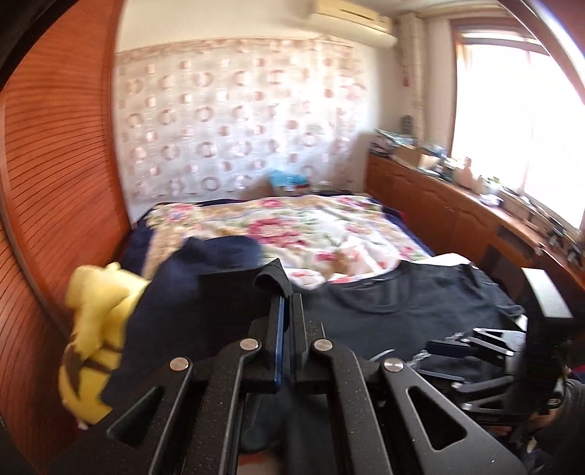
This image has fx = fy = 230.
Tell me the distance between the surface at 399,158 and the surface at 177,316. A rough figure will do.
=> 78 in
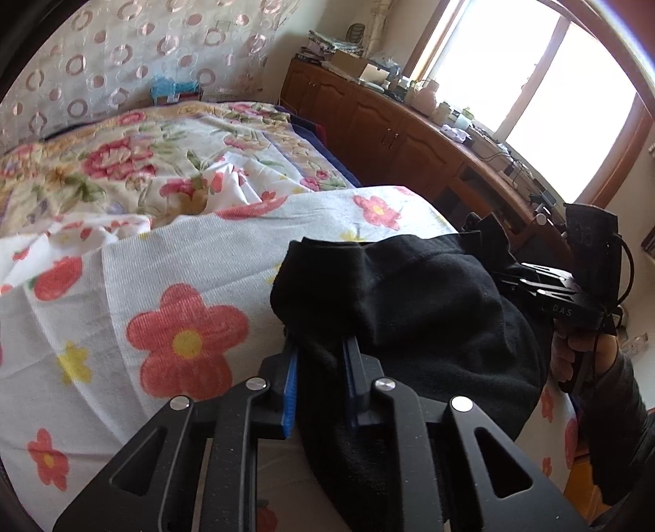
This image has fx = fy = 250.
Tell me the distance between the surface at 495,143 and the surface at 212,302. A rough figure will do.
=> 61 in
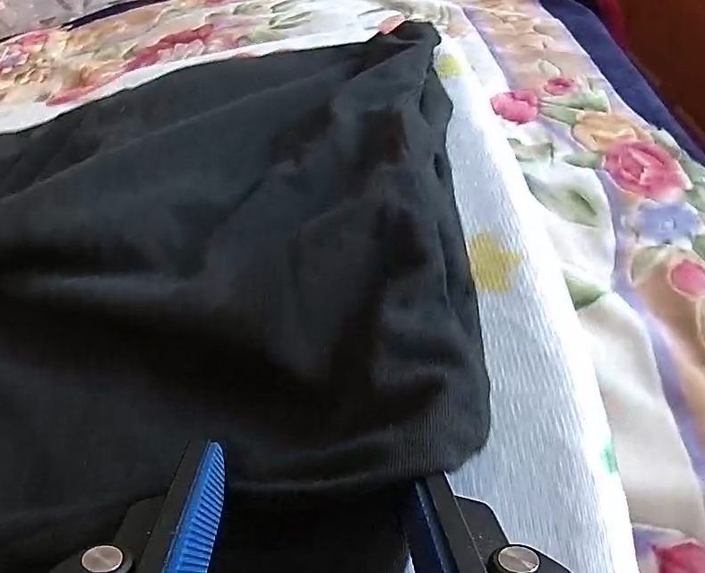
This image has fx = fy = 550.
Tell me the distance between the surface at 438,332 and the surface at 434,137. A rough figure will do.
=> 4 in
